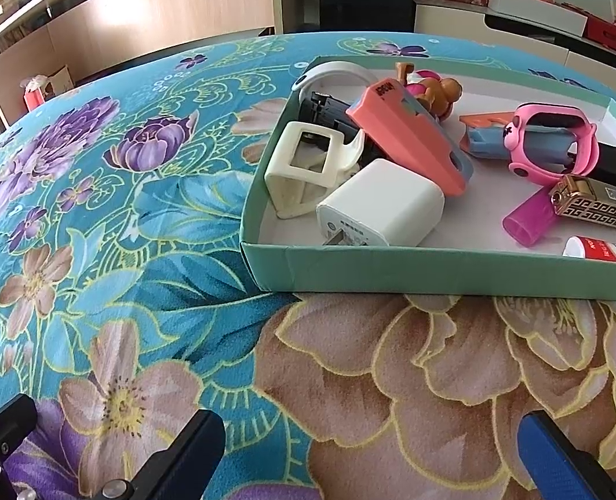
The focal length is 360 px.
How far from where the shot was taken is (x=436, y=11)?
1.025 m

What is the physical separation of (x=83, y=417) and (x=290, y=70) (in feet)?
1.099

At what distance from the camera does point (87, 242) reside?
20.1 centimetres

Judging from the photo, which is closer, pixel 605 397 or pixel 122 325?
pixel 605 397

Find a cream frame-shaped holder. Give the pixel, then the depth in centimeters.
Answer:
(301, 170), 16.7 centimeters

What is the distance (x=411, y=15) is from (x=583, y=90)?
1067mm

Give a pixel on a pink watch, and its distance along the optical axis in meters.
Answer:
(556, 143), 0.166 meters

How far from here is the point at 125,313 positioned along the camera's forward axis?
0.158 meters

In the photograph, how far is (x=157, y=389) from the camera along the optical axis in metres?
0.130

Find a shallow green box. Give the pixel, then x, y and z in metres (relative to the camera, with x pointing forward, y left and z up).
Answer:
(486, 274), at (0.128, -0.070, -0.008)

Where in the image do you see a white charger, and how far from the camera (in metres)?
(382, 207), 0.145 metres

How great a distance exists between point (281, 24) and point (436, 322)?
103.4cm

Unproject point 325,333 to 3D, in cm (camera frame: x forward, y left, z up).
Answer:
(13.8, -0.7, -3.3)

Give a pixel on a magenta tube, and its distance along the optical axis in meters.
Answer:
(527, 222), 0.153 meters

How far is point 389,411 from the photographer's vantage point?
114 mm

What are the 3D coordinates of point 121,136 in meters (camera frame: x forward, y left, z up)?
(0.296, 0.181, 0.114)

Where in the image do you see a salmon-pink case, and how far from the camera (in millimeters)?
(408,138), 158 millimeters

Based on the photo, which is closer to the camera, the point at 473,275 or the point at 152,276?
the point at 473,275

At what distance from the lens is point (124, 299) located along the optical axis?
0.164 metres

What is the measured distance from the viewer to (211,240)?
0.182 meters

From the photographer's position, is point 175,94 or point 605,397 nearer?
point 605,397

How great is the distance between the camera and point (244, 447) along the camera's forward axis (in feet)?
0.364

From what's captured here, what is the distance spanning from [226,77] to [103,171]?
0.159 meters
